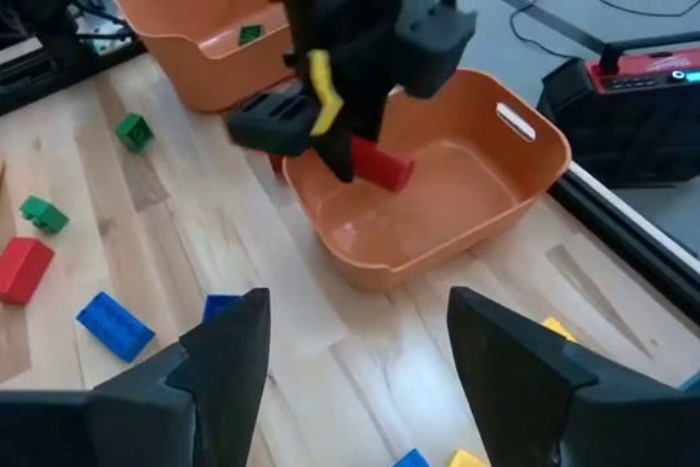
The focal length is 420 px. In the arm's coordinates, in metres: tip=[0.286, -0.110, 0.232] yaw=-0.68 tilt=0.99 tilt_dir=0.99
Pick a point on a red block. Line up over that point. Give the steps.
Red block: pixel (16, 276)
Where the gripper would land: (382, 452)
Offset right in the picture ~ -0.333 m
Offset up in the picture ~ 0.150 m
Picture right, in the arm's axes = (cos(yaw), sin(yaw)) = (cos(-0.68), sin(-0.68)) = (0.778, -0.629)
Picture up, in the arm's axes = (-sin(yaw), cos(yaw)) = (0.629, 0.778)
Move = offset right * picture right + offset up * picture up = -0.333 * (0.778, -0.629) + 0.150 * (0.629, 0.778) = (-0.165, 0.326) m
New position = tip + move = (0.286, -0.110) + (-0.165, 0.326) = (0.121, 0.216) m
Length of the move = sqrt((-0.165)**2 + 0.326**2) = 0.365 m
Already lined up (within 0.02 m)? 0.365 >= 0.02, so no
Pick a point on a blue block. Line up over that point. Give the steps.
Blue block: pixel (122, 332)
Where the gripper would land: (382, 452)
Offset right in the picture ~ -0.213 m
Offset up in the picture ~ 0.093 m
Picture right, in the arm's axes = (cos(yaw), sin(yaw)) = (cos(-0.68), sin(-0.68)) = (0.778, -0.629)
Picture up, in the arm's axes = (-sin(yaw), cos(yaw)) = (0.629, 0.778)
Move = offset right * picture right + offset up * picture up = -0.213 * (0.778, -0.629) + 0.093 * (0.629, 0.778) = (-0.107, 0.206) m
New position = tip + move = (0.286, -0.110) + (-0.107, 0.206) = (0.179, 0.096) m
Length of the move = sqrt((-0.107)**2 + 0.206**2) = 0.232 m
Already lined up (within 0.02 m)? 0.232 >= 0.02, so no
